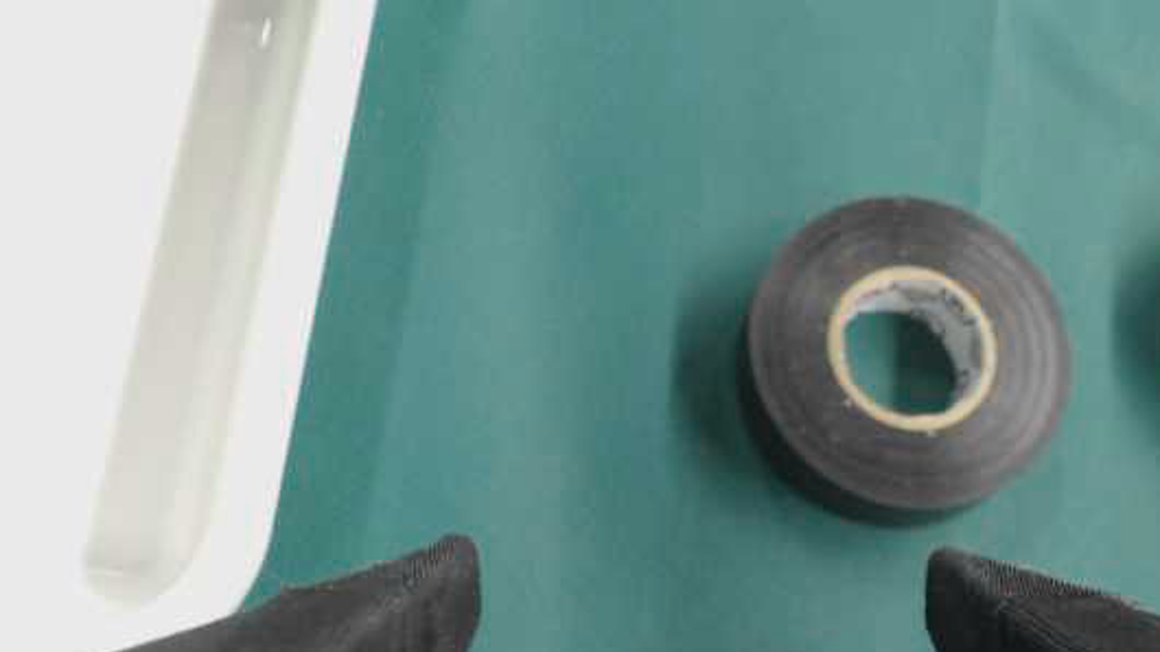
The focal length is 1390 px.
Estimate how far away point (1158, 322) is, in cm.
32.1
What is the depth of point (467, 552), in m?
0.163
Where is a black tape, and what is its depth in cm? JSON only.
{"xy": [859, 460], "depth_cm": 28.4}
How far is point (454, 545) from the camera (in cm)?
15.9
